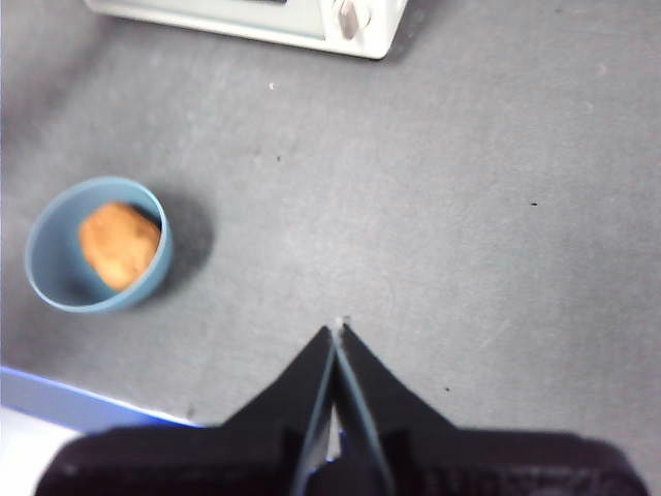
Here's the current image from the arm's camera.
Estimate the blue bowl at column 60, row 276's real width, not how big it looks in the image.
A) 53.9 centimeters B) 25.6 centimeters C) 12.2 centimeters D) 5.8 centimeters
C
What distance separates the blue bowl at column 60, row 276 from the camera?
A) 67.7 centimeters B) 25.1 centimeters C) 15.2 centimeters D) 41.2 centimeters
D
